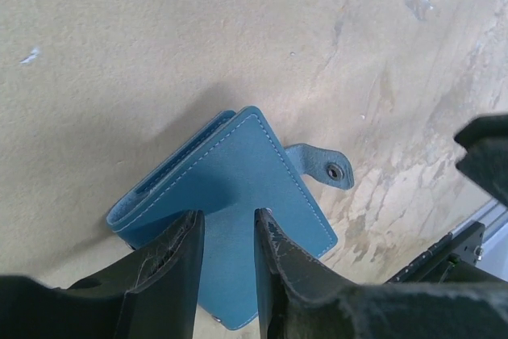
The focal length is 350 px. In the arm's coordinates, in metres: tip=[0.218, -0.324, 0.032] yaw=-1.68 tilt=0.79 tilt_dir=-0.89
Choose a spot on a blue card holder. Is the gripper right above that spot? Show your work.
Blue card holder: pixel (231, 173)
Going straight down, the gripper lands at: (219, 211)
Offset right in the picture ≈ 0.005 m
Offset up in the picture ≈ 0.017 m
Picture right, in the arm's axes = (cos(yaw), sin(yaw)) = (cos(-1.68), sin(-1.68)) = (-0.109, -0.994)
Picture up, in the arm's axes = (-sin(yaw), cos(yaw)) = (0.994, -0.109)
Move = offset right * picture right + offset up * picture up = 0.005 * (-0.109, -0.994) + 0.017 * (0.994, -0.109) = (0.016, -0.007) m
New position = tip + move = (0.218, -0.324) + (0.016, -0.007) = (0.234, -0.331) m
Distance to move = sqrt(0.016^2 + (-0.007)^2) = 0.017 m
Lined up (within 0.02 m)? 0.017 < 0.02, so yes
